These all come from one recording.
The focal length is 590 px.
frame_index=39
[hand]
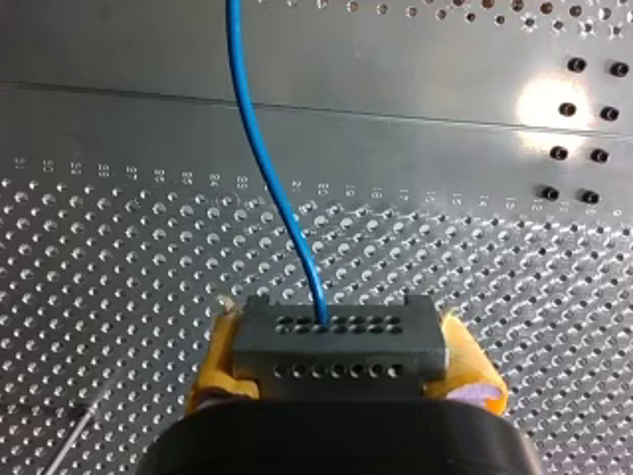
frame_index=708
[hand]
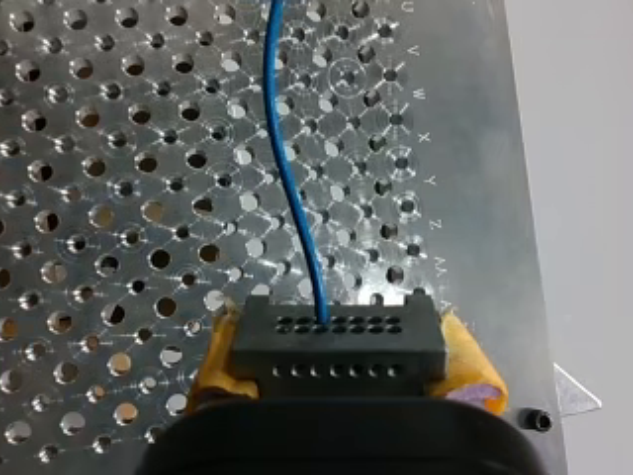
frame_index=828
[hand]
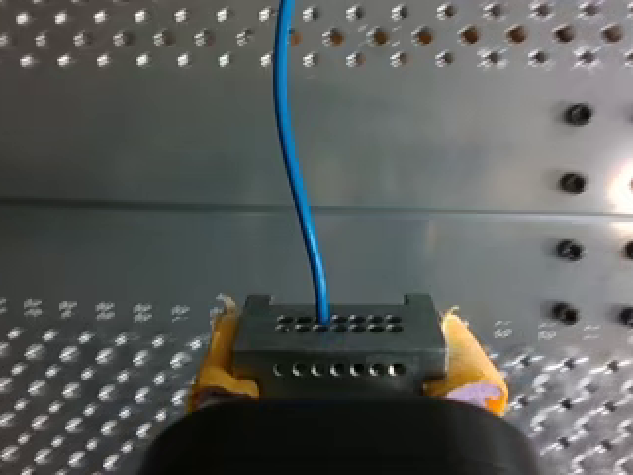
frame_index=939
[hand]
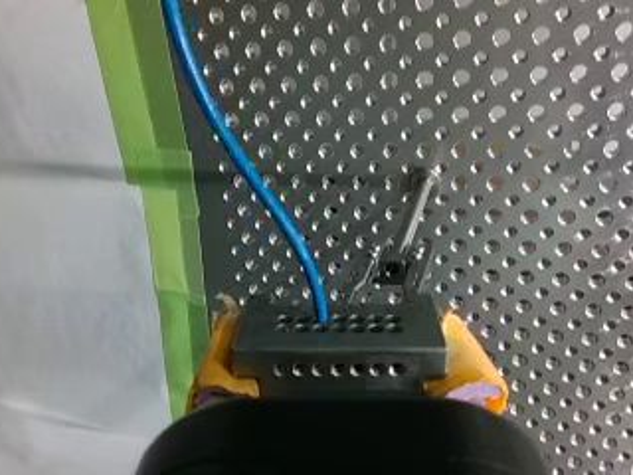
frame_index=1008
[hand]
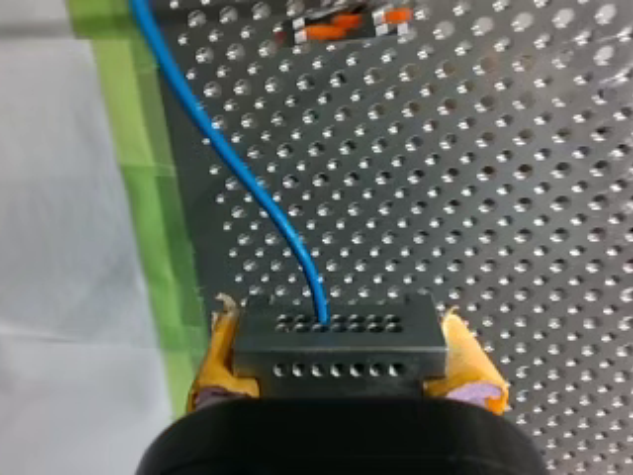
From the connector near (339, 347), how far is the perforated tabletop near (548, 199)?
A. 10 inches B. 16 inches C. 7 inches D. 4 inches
A.
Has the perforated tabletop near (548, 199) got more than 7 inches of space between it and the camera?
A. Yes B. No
A.
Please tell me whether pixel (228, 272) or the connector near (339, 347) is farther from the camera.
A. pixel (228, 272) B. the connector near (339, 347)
A.
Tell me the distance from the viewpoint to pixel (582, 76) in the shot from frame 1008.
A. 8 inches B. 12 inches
B.
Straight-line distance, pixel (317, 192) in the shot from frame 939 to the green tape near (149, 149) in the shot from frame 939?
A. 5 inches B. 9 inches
A.
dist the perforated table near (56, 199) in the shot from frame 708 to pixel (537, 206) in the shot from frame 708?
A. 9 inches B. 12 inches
A.
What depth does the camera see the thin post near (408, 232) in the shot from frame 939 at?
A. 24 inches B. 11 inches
B.
